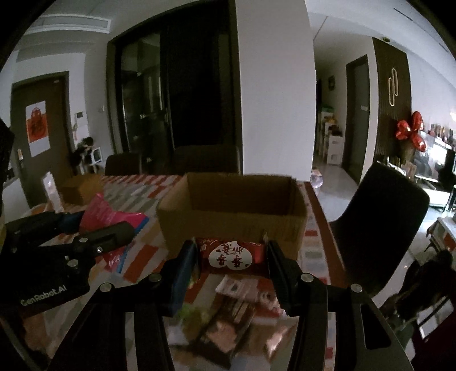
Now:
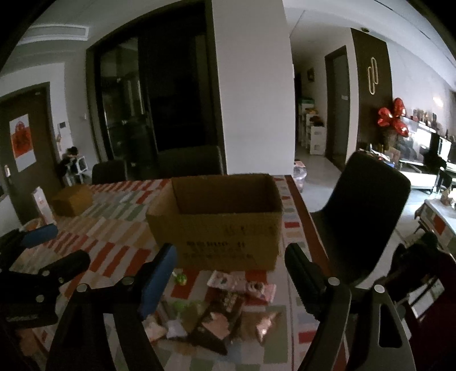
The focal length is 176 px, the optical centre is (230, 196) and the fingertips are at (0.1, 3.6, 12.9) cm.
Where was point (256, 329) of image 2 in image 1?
[266, 344]
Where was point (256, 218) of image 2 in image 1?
[277, 222]
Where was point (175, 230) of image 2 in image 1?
[187, 227]
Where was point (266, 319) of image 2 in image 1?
[277, 333]
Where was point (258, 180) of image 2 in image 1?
[280, 182]
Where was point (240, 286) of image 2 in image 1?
[251, 295]
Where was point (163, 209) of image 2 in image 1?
[175, 204]
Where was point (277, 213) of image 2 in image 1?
[301, 218]
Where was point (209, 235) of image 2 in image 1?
[224, 235]
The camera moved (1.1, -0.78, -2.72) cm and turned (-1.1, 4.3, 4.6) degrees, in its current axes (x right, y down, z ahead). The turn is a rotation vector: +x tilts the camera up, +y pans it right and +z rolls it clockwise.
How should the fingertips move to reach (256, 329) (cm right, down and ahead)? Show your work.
In image 1: (266, 344)
Lens distortion: too large to triangulate
Depth by eye ≈ 19.7 cm
Right of the camera ≈ 3.7 cm
Down from the camera ≈ 18.9 cm
Offset = (right, down, depth) - fingertips = (3.7, 18.9, 19.7) - (0.1, 3.6, 12.9) = (3.6, 15.3, 6.8) cm
Between the fingers? no
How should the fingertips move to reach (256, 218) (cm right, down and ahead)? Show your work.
In image 1: (277, 222)
Lens distortion: too large to triangulate
Depth by eye ≈ 25.7 cm
Right of the camera = (x - centre x) · depth / focal length = (256 - 230) · 25.7 / 176 = 3.8 cm
Down from the camera = (y - centre y) · depth / focal length = (218 - 196) · 25.7 / 176 = 3.2 cm
Offset = (right, down, depth) - fingertips = (3.8, 3.2, 25.7) - (0.1, 3.6, 12.9) = (3.7, -0.4, 12.8) cm
Between the fingers? no
